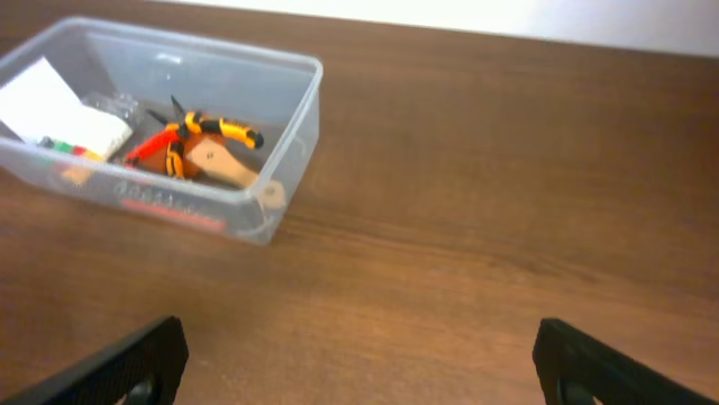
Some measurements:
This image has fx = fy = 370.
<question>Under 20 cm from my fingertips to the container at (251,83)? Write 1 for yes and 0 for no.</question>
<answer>0</answer>
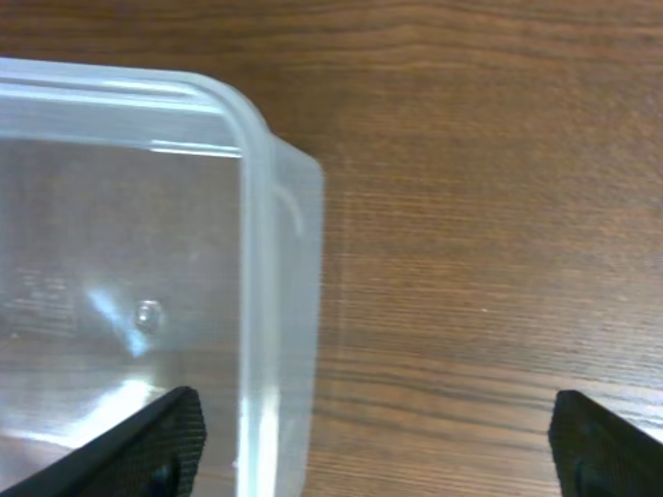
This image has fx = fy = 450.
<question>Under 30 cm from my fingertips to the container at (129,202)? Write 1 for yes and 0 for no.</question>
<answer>1</answer>
